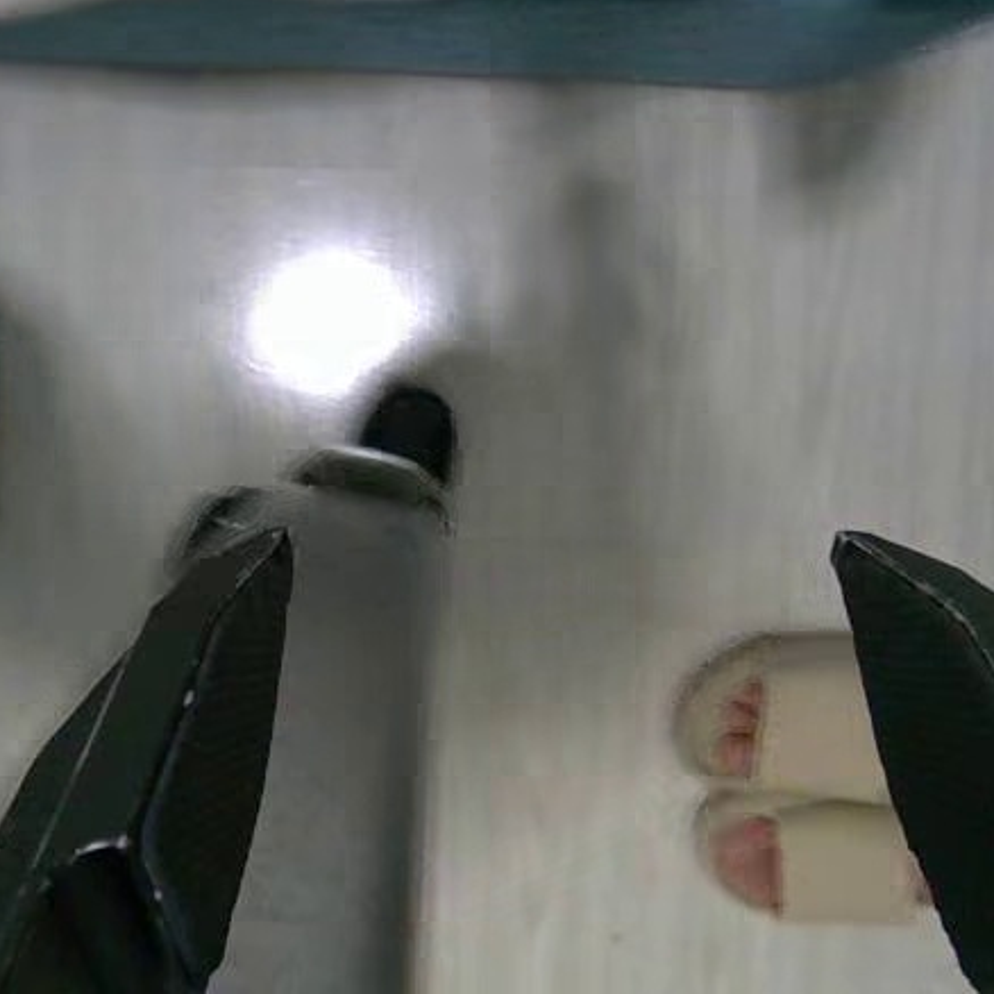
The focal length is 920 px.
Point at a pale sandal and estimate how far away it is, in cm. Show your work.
Position in the image: (815, 750)
Edges: (781, 636), (781, 793)
Span in the image = 793 − 636 = 157 px
Actual span ≈ 10.1 cm
Distance from the camera = focal length × actual span / span in the image = 920 × 10.1 / 157 = 59.2 cm
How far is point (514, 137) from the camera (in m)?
0.571
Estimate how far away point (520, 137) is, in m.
0.571
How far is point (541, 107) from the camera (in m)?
0.568
